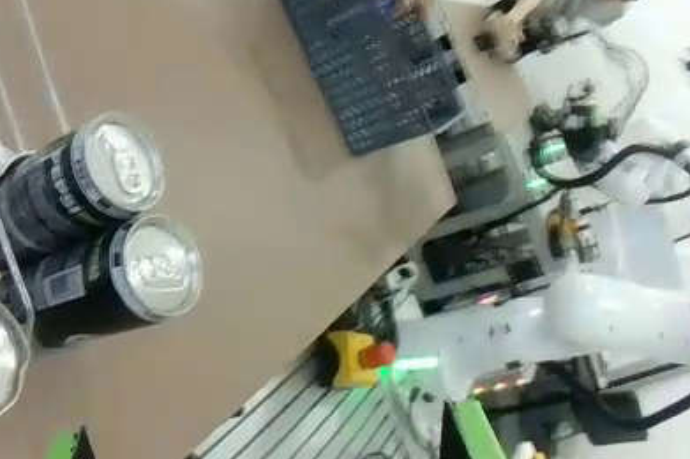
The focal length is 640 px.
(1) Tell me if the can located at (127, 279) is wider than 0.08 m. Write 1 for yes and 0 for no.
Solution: 0
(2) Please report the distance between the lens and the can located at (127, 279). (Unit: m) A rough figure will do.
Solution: around 0.31 m
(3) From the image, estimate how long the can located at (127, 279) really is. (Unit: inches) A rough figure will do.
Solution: around 4 in
